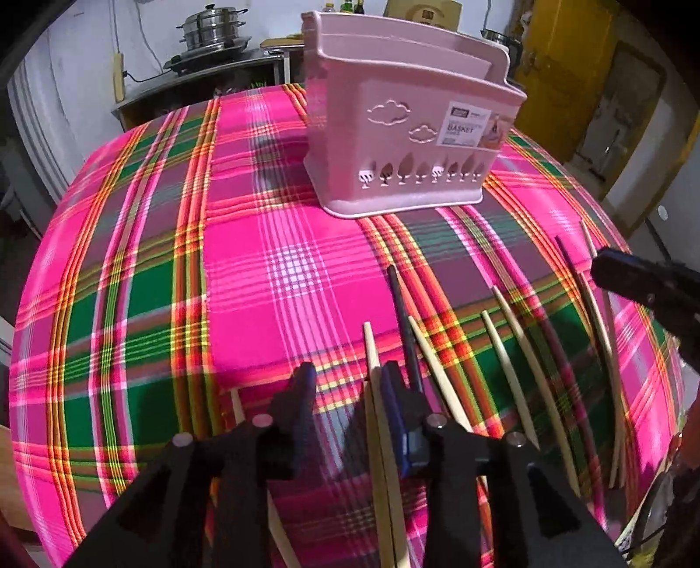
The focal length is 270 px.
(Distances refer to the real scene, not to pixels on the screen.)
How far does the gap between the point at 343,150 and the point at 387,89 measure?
0.151 ft

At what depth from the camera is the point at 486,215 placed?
0.195 metres

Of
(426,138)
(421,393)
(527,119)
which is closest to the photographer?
(421,393)

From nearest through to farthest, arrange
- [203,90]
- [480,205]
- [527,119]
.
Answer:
[480,205]
[203,90]
[527,119]

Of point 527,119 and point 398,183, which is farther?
point 527,119

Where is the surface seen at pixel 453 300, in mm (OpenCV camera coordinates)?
(64, 0, 152)

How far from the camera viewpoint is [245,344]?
13.1 cm

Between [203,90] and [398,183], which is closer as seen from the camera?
[398,183]

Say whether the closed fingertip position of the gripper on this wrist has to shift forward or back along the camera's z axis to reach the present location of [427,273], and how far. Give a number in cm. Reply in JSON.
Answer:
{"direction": "forward", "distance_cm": 2.9}

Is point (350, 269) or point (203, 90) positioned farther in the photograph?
point (203, 90)

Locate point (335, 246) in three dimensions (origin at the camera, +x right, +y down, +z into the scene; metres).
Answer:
(-0.007, -0.033, 0.165)

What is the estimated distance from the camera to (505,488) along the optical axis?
49 mm

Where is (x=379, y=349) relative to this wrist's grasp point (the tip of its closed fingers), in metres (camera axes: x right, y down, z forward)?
(0.017, -0.009, 0.004)

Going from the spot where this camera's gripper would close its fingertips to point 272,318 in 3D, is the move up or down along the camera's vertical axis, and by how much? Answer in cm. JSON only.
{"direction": "up", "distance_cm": 2.5}

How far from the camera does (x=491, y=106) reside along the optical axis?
0.122m

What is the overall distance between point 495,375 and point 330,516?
113mm

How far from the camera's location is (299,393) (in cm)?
9.4

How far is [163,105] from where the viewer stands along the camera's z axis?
0.734 metres

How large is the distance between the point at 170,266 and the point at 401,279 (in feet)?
0.492

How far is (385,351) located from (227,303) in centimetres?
9.0

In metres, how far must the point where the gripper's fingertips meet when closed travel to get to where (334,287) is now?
0.047

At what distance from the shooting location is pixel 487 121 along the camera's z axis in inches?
5.25

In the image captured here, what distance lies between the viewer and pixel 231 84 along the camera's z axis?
2.416ft

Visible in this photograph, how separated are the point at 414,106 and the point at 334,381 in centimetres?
15.3

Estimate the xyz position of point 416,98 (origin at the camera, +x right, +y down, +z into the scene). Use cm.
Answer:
(3.8, -11.0, 11.3)

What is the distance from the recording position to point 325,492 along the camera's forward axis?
0.325 ft

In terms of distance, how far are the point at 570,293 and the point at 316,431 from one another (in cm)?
21.3
